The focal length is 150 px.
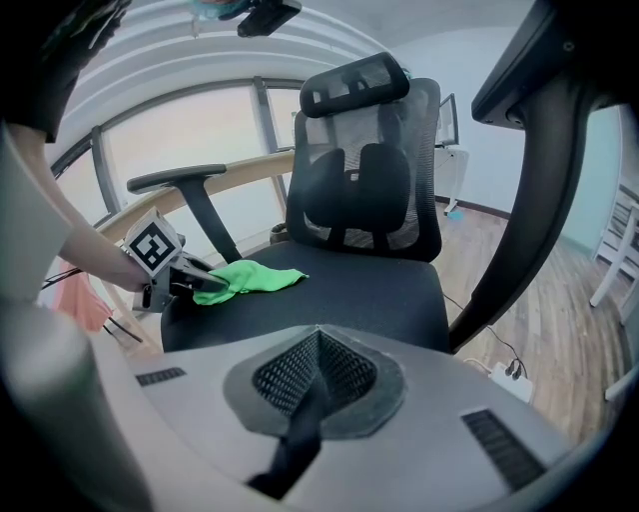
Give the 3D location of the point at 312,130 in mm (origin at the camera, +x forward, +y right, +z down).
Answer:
(430, -27, -424)

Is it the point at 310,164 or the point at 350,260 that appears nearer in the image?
the point at 350,260

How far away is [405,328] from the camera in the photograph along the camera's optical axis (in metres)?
0.157

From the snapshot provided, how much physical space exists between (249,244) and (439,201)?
8.888ft

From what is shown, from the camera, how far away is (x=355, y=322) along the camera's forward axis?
7.21 inches

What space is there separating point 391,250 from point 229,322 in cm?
40.9

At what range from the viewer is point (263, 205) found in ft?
5.178

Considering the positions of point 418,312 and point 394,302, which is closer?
point 418,312

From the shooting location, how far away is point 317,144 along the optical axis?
16.84 inches

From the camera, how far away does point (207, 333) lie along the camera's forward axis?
0.190 meters

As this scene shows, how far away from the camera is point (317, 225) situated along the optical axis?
492mm

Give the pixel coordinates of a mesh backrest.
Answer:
(364,170)

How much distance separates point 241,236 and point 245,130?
1135mm

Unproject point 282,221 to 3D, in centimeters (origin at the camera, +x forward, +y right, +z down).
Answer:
(177.4, -45.9, -40.0)

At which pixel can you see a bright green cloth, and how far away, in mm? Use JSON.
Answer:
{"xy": [251, 278], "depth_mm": 275}

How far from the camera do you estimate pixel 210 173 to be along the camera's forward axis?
0.283 meters

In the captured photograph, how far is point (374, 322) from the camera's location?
0.580 feet

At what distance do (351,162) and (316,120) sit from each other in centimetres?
23.4

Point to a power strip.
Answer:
(510, 375)

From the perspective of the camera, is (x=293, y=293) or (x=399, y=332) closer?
(x=399, y=332)
